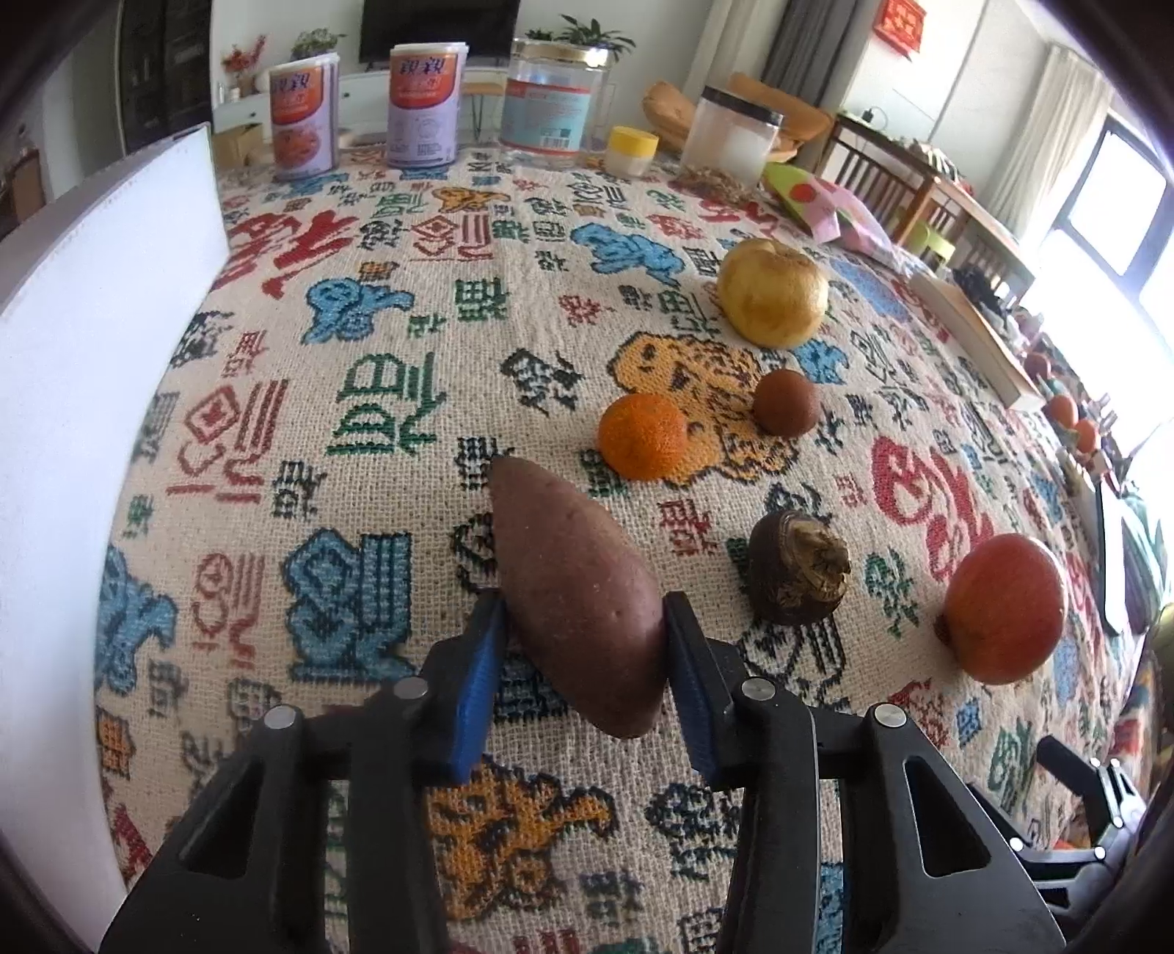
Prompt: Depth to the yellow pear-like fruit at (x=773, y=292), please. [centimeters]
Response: approximately 20 cm

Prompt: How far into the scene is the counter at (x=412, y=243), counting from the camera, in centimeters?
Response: approximately 23 cm

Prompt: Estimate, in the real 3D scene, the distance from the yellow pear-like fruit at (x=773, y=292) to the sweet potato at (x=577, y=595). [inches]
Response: approximately 7 in

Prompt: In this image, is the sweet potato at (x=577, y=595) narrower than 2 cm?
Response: no

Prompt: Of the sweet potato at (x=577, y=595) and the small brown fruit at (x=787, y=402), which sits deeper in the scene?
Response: the small brown fruit

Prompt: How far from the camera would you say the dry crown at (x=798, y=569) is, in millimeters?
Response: approximately 132 mm

